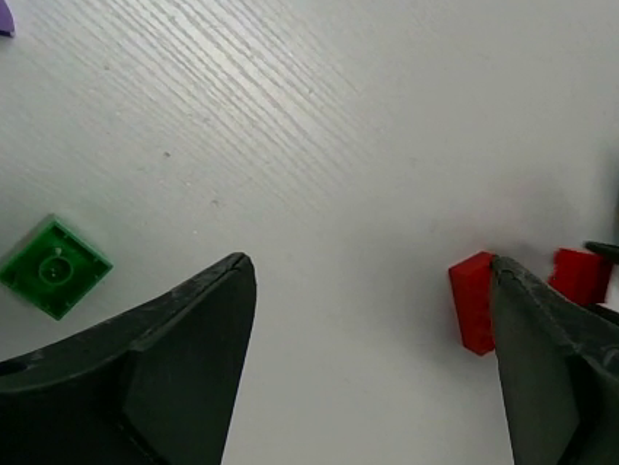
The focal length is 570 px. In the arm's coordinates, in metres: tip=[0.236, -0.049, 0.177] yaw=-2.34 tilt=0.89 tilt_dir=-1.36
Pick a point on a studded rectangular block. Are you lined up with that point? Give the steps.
Studded rectangular block: at (54, 271)
Where the gripper would land if lowered vertically: (191, 186)
Offset right in the picture ≈ -0.065 m
Offset up in the picture ≈ -0.029 m
Picture right, in the arm's axes = (cos(yaw), sin(yaw)) = (cos(-2.34), sin(-2.34)) = (-0.696, -0.718)
Picture up, in the arm's axes = (-sin(yaw), cos(yaw)) = (0.718, -0.696)
Move = offset right × picture right + offset up × picture up = -0.065 × (-0.696, -0.718) + (-0.029) × (0.718, -0.696) = (0.024, 0.067) m
Target = tip + move = (0.236, -0.049) + (0.024, 0.067) = (0.260, 0.018) m
Distance to move = √(0.024² + 0.067²) = 0.071 m
Lined up (within 0.02 m)? 0.071 ≥ 0.02, so no
